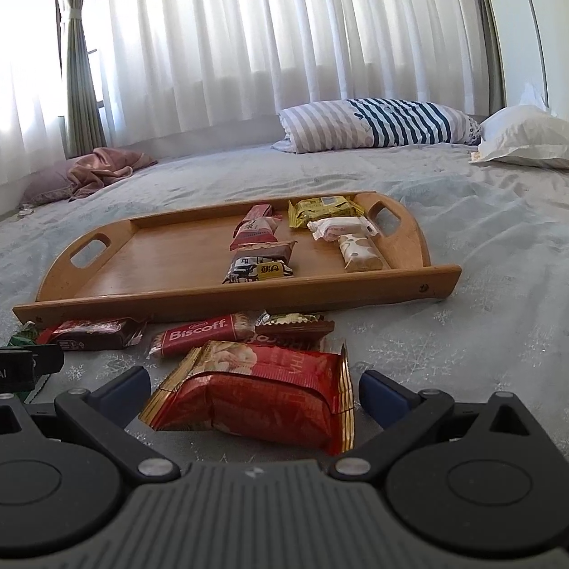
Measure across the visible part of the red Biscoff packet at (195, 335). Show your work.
Physical size ~ 6.6 cm
Edges: (151, 346), (251, 323)
Size in the image = sqrt((251 - 151)**2 + (346 - 323)**2) = 103 px
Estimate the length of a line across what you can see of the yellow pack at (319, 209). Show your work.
Physical size ~ 8.0 cm
Edges: (289, 216), (355, 203)
Size in the image = sqrt((355 - 289)**2 + (216 - 203)**2) = 67 px
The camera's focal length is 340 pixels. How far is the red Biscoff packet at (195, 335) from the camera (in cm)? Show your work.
Depth = focal length * physical size / size in the image = 340 * 6.6 / 103 = 21.8 cm
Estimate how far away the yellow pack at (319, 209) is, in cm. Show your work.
Depth = focal length * physical size / size in the image = 340 * 8.0 / 67 = 40.6 cm
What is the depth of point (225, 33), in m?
1.377
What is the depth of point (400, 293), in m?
0.222
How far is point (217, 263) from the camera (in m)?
0.316
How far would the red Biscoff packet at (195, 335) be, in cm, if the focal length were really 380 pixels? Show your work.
Depth = focal length * physical size / size in the image = 380 * 6.6 / 103 = 24.3 cm
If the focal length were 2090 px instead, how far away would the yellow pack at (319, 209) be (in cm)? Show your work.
Depth = focal length * physical size / size in the image = 2090 * 8.0 / 67 = 249.6 cm
